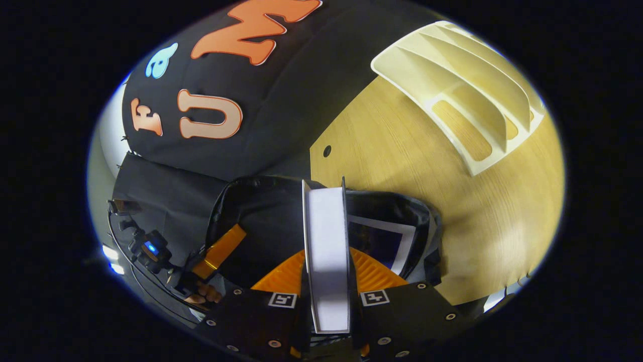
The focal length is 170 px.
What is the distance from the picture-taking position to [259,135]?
2.169 ft

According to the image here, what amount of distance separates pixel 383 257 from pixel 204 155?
896mm

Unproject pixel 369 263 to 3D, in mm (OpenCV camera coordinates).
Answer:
(36, 68, 106)

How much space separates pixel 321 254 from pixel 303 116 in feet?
2.120

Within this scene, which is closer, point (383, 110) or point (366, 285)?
point (366, 285)

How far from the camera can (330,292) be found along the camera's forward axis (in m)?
0.102

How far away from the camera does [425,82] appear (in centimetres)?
22.2

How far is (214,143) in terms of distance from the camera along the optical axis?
624 mm

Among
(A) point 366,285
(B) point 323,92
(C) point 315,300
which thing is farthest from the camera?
(B) point 323,92

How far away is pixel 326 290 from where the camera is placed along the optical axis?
4.05 inches

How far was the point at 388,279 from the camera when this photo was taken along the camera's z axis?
8.2cm

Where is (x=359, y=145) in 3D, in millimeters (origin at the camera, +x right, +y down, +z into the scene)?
(121, -148, 500)

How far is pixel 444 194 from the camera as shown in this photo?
241 millimetres

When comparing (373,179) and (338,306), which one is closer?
(338,306)

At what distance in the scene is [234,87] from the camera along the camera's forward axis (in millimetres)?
412

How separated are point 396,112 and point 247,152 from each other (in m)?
0.675

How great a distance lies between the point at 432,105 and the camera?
26.2 centimetres

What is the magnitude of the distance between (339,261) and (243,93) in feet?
2.089

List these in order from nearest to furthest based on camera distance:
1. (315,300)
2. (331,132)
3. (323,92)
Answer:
(315,300) < (323,92) < (331,132)

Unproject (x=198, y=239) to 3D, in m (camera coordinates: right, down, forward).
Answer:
(-0.810, 0.401, 0.767)

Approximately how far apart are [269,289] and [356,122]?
58.9 cm

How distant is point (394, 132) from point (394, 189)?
0.572 ft

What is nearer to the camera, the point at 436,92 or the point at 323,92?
the point at 436,92
